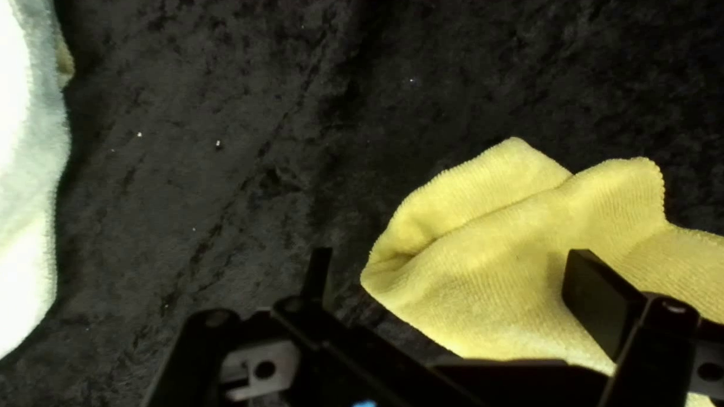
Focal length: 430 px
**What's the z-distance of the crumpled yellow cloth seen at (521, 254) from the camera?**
The range from the camera to the crumpled yellow cloth seen at (521, 254) is 6.3 in.

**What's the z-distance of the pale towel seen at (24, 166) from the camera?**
The range from the camera to the pale towel seen at (24, 166) is 7.5 in.

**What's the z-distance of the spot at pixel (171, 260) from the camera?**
The range from the camera to the spot at pixel (171, 260) is 9.3 in.

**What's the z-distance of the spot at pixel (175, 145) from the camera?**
The range from the camera to the spot at pixel (175, 145) is 8.6 in.

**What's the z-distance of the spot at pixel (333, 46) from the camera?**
The range from the camera to the spot at pixel (333, 46) is 7.8 in.

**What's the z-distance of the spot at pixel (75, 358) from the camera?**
The range from the camera to the spot at pixel (75, 358) is 10.1 in.

